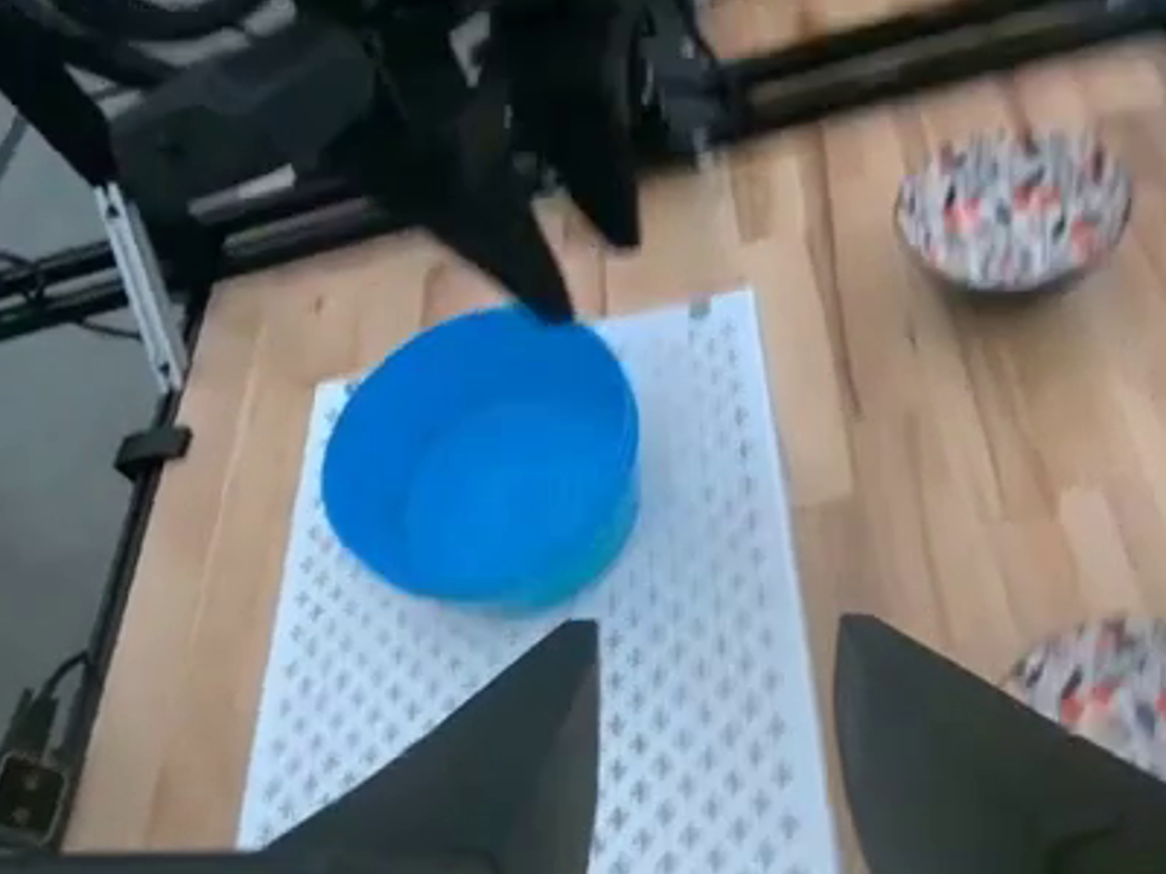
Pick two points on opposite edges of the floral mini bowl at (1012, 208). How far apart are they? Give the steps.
Actual size: about 11.8 cm
Edges: (899, 221), (1129, 207)
Apparent size = sqrt((1129 - 899)^2 + (221 - 207)^2) = 230 px
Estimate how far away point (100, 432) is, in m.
2.038
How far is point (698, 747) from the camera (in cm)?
32.0
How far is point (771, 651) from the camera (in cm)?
33.1
